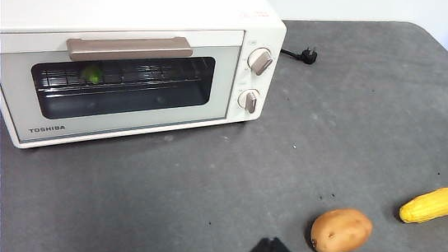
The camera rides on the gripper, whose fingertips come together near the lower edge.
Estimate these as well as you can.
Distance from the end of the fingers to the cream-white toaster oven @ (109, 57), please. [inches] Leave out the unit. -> 14.6
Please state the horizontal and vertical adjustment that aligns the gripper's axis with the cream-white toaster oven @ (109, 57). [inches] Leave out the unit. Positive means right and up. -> (-7.0, 1.9)
